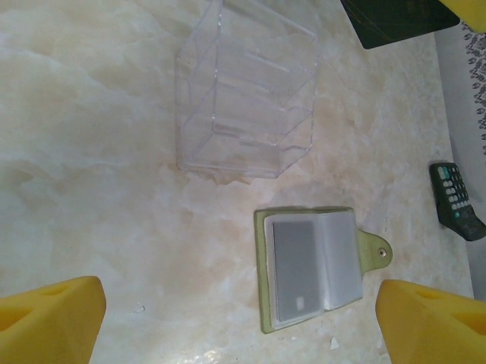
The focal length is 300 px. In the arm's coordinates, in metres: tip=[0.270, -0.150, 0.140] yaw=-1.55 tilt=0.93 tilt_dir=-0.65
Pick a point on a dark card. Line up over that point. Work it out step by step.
Dark card: at (395, 18)
Where the gripper would land: (113, 271)
Gap right in the picture ~ 0.102 m
Gap up in the picture ~ 0.148 m
Picture right, in the arm's axes = (cos(yaw), sin(yaw)) = (cos(-1.55), sin(-1.55)) = (0.021, -1.000)
Picture up, in the arm's axes = (-sin(yaw), cos(yaw)) = (1.000, 0.021)
Move = gap right * picture right + gap up * picture up = 0.102 * (0.021, -1.000) + 0.148 * (1.000, 0.021) = (0.150, -0.099) m
Target = tip + move = (0.270, -0.150) + (0.150, -0.099) = (0.420, -0.249) m
Distance to move = sqrt(0.150**2 + (-0.099)**2) = 0.180 m
Lined up before the move (within 0.02 m)? 0.180 >= 0.02, so no
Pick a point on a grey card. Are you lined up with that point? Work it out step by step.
Grey card: at (295, 268)
Where the gripper would land: (113, 271)
Gap right in the picture ~ 0.160 m
Gap up in the picture ~ -0.001 m
Picture right, in the arm's axes = (cos(yaw), sin(yaw)) = (cos(-1.55), sin(-1.55)) = (0.021, -1.000)
Picture up, in the arm's axes = (-sin(yaw), cos(yaw)) = (1.000, 0.021)
Move = gap right * picture right + gap up * picture up = 0.160 * (0.021, -1.000) + (-0.001) * (1.000, 0.021) = (0.002, -0.160) m
Target = tip + move = (0.270, -0.150) + (0.002, -0.160) = (0.272, -0.310) m
Distance to move = sqrt(0.002**2 + (-0.160)**2) = 0.160 m
Lined up (within 0.02 m)? 0.160 >= 0.02, so no
